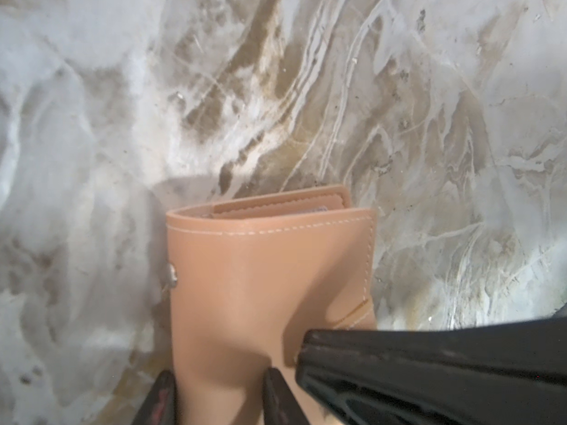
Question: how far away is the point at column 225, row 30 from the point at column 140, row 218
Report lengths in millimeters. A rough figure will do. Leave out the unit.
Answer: 61

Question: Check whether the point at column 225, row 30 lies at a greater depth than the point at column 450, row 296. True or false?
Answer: False

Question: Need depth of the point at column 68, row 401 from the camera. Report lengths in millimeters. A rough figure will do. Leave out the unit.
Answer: 74

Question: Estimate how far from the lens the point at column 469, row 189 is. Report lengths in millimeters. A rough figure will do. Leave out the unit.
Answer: 196

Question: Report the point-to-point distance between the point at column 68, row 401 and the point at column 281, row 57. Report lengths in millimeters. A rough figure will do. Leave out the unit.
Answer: 120

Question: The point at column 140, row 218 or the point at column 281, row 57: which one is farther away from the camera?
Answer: point at column 281, row 57

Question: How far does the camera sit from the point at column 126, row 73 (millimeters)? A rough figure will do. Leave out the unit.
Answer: 77

